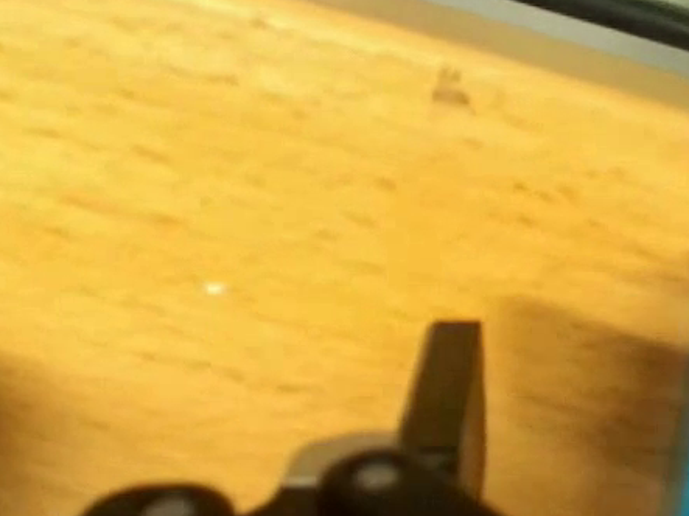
Prompt: Tell me how far into the scene the spot at (333,474) sits, measured from the camera. I need it in millimetres. Reply in plain English.
Response: Approximately 115 mm.

Prompt: How far apart are the spot at (95,213) and the spot at (372,173) in real space, point to point in millimetres? Reply in plain English.
Response: About 44 mm, straight-line.

Prompt: At what distance from the camera does the spot at (3,515) appear in millimetres? Reply in plain English.
Response: About 215 mm.

Prompt: What is the depth value of the spot at (492,204) in millimetres? Reply in plain English.
Response: I'd estimate 176 mm.

Prompt: Guess how far the spot at (425,78) is from the lens. I need it in millimetres. Reply in plain English.
Response: 171 mm, roughly.

Prompt: distance camera the spot at (372,173)
I need it in millimetres. Reply in plain English.
Response: Approximately 178 mm.

Prompt: how far is it the spot at (425,78) to the spot at (333,474)
I need it in millimetres. Reply in plain English.
Response: It's about 75 mm.

